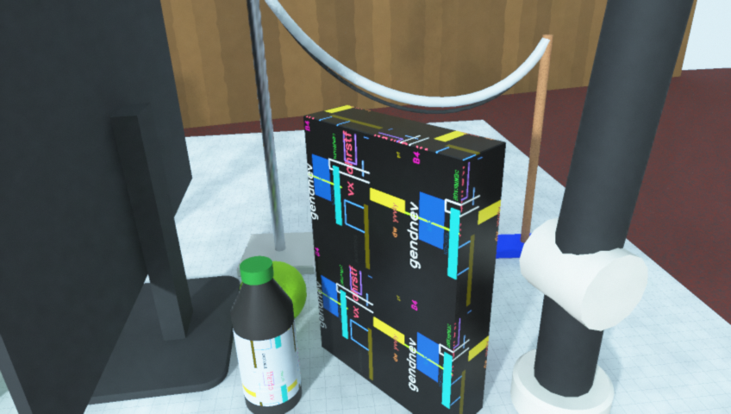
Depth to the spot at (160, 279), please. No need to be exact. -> 0.58 m
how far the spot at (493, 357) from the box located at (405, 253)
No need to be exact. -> 0.22 m
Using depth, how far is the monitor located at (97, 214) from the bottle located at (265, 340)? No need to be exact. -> 0.19 m
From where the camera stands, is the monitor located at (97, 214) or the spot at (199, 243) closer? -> The monitor located at (97, 214)
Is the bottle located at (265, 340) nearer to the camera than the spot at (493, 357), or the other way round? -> The bottle located at (265, 340)
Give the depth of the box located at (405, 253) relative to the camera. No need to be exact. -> 0.44 m
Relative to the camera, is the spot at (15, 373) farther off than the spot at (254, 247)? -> No
